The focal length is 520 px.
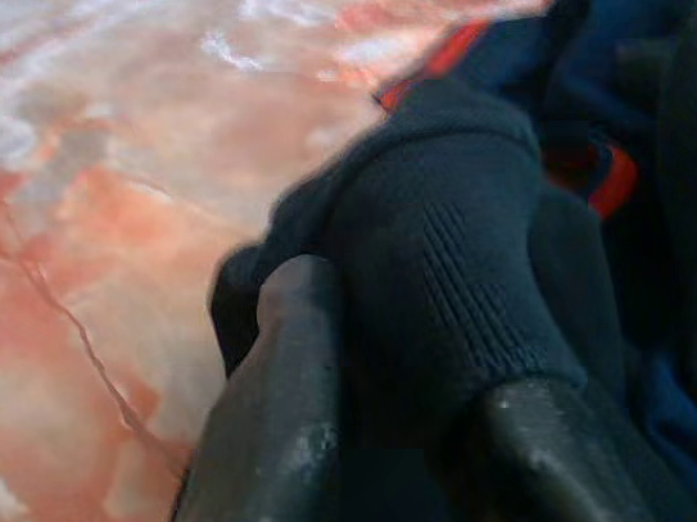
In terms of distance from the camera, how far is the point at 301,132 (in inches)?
8.98

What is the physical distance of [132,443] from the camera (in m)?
0.143

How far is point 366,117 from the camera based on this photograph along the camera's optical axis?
23.2 centimetres

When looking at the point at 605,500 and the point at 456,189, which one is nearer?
the point at 605,500

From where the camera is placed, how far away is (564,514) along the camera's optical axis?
6.1 cm

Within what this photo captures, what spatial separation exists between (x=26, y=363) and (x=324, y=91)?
0.170 meters

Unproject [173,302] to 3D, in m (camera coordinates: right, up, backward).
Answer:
(-0.059, -0.014, -0.173)

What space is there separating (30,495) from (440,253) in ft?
0.433

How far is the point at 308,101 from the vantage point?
0.801 feet

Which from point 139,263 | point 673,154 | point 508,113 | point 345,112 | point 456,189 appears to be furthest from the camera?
point 345,112

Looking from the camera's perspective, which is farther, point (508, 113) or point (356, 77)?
point (356, 77)

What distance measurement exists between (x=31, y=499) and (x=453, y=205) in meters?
0.134

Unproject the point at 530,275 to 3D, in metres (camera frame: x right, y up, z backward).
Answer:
(0.026, -0.002, -0.073)

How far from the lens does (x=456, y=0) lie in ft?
1.017

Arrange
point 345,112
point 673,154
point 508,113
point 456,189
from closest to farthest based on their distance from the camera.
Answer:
point 456,189 < point 508,113 < point 673,154 < point 345,112

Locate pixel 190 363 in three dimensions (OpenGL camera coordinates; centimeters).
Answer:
(-4.9, -3.2, -15.8)

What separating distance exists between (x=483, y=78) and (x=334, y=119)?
0.068 metres

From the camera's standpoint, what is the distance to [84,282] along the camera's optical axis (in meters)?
0.181

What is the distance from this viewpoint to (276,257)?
0.386 ft

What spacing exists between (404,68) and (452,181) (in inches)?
7.52

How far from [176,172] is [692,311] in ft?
0.616

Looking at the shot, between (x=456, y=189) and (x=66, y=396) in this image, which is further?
(x=66, y=396)

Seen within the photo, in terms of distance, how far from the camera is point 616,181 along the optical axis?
0.172 meters
